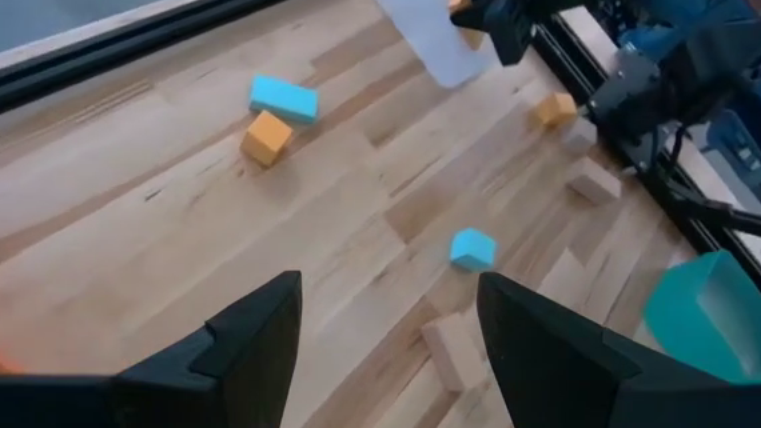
For someone opposite the camera, to bring the plain tan block located at <457, 360> closer to the orange block located at <267, 135>, should I say move it to your right or left? Right
To set a block down between the orange block located at <267, 135> and the plain tan block located at <457, 360> in the image, which side of the plain tan block located at <457, 360> should it go on, right or left? Left
Scanning the photo bottom row first and moving up, which gets encountered later, the teal block located at <289, 100> or the plain tan block located at <457, 360>? The teal block
